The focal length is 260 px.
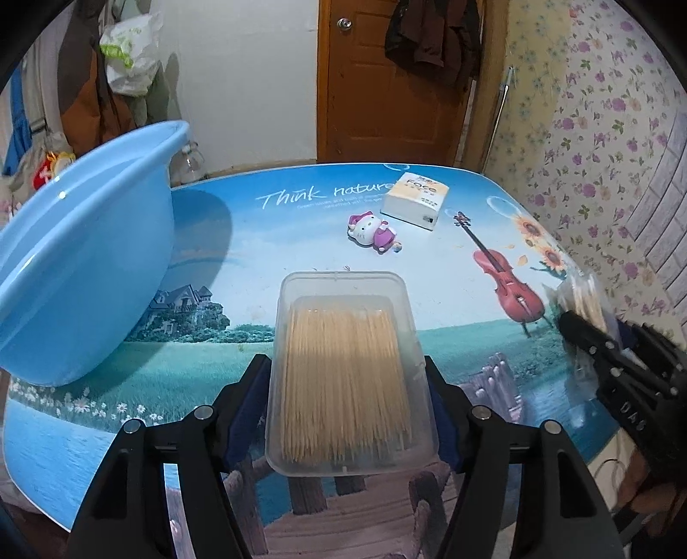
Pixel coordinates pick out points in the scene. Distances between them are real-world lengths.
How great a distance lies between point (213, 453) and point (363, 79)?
1516 mm

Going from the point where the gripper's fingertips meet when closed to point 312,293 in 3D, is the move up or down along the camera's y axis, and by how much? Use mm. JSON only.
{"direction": "up", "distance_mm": 33}

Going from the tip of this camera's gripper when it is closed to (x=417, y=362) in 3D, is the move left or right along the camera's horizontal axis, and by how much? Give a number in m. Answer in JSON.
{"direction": "right", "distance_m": 0.032}

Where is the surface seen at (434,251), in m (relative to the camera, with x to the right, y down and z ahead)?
(0.070, -0.030, 0.191)

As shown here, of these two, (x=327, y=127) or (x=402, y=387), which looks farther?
(x=327, y=127)

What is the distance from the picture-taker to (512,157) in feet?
3.530

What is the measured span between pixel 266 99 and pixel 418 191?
1.317 meters

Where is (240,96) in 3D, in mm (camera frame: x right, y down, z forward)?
(-522, -996, 1002)

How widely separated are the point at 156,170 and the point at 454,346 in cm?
18.6

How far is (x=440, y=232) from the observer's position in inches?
8.25

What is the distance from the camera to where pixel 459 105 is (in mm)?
1183

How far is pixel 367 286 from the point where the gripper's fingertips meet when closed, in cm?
4.0

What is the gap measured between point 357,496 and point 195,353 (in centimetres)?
10.9

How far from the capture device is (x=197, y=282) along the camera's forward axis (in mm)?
161

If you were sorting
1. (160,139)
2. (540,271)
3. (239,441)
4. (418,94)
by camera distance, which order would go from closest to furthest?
(239,441) → (160,139) → (540,271) → (418,94)

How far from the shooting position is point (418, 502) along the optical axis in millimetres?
83

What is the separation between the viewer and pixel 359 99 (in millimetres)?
1135

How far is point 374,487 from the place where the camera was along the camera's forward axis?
0.292 feet

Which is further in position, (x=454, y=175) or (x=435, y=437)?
(x=454, y=175)

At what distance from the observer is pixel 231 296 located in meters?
0.155

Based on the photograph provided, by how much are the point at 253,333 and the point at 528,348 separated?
0.554 feet

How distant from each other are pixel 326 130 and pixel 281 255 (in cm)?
137.2

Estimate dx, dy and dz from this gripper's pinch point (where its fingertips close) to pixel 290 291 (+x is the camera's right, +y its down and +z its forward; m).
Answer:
(-0.027, -0.035, 0.006)

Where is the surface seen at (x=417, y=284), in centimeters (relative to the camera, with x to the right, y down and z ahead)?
(4.8, -0.4, 16.7)

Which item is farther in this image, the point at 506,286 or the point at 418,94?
the point at 418,94

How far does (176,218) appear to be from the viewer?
216 millimetres

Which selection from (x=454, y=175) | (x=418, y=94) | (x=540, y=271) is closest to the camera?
(x=540, y=271)
